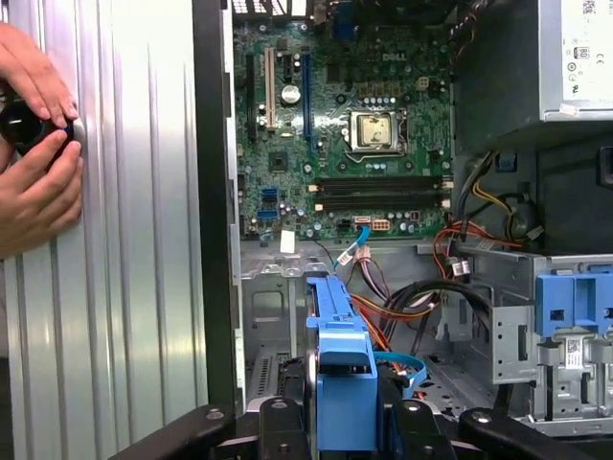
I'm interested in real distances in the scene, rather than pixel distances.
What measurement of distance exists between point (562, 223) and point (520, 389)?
0.197 metres

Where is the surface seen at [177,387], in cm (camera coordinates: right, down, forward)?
(-15.3, 18.2, 44.9)

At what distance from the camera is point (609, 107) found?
29.3 centimetres

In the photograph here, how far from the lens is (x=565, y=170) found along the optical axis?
15.81 inches

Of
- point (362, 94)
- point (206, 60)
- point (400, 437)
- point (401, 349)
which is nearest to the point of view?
point (400, 437)

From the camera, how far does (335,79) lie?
0.424m

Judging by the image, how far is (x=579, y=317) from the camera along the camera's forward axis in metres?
0.292

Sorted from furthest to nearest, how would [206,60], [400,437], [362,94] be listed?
[362,94] > [206,60] > [400,437]

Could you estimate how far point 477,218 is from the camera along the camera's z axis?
0.448m

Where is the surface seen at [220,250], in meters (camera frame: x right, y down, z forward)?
(-0.061, 0.011, 0.270)

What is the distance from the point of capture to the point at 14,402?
1.426 ft

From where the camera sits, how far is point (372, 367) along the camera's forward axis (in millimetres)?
134

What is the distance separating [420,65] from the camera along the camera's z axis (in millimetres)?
430

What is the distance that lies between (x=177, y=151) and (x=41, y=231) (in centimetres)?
17.0

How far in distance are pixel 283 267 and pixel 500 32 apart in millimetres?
289

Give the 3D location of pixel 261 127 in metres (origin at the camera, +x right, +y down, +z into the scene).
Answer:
(-0.050, -0.119, 0.422)

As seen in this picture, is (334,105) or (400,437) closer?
(400,437)

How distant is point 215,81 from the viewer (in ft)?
0.871

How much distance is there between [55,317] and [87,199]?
0.143 meters

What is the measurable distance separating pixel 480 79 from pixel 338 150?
0.161 meters

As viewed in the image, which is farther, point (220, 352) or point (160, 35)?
point (160, 35)

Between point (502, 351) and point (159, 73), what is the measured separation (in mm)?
448

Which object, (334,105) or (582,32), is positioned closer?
(582,32)
